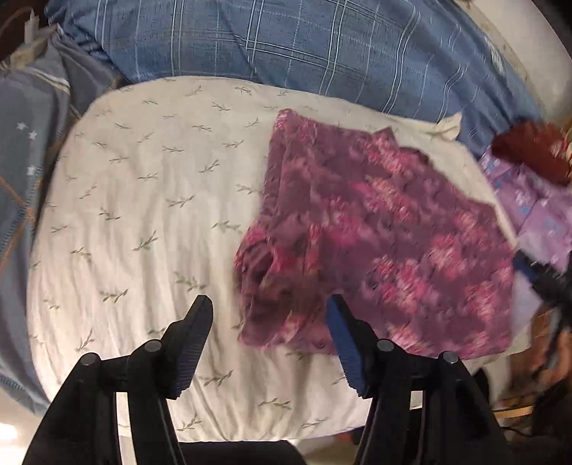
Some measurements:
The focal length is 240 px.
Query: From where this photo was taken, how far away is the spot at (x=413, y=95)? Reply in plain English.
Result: In this image, the depth of the spot at (x=413, y=95) is roughly 459 mm.
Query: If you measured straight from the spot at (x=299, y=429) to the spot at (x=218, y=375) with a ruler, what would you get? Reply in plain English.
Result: The real-world distance between the spot at (x=299, y=429) and the spot at (x=218, y=375) is approximately 95 mm.
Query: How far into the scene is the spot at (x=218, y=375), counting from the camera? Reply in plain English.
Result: From where the picture was taken, the spot at (x=218, y=375) is about 161 mm away.
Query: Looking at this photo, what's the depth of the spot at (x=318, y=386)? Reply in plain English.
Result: The camera is separated from the spot at (x=318, y=386) by 179 mm.
